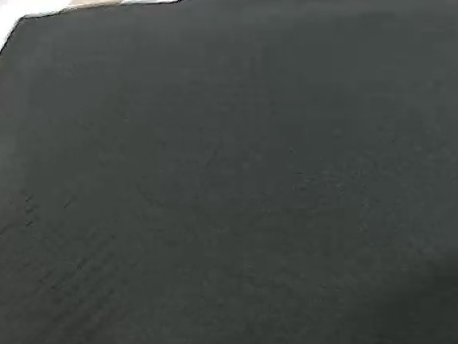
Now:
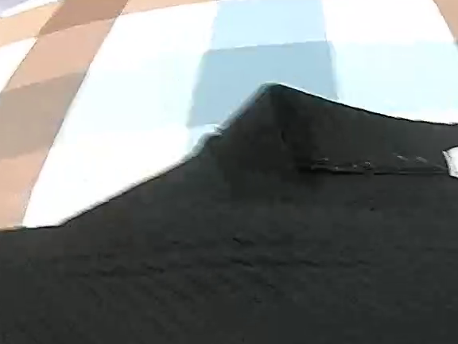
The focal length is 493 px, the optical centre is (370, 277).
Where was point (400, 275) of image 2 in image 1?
[300, 14]
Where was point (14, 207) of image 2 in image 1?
hidden
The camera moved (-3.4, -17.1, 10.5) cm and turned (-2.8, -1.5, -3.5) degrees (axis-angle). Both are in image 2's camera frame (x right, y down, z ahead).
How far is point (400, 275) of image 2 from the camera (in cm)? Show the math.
Match in image 1: (300, 14)
Lens distortion: too large to triangulate
Depth by eye ~ 15.1 cm
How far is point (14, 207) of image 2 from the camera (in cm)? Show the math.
Match in image 1: hidden, so can't triangulate
Depth by eye ~ 17.4 cm
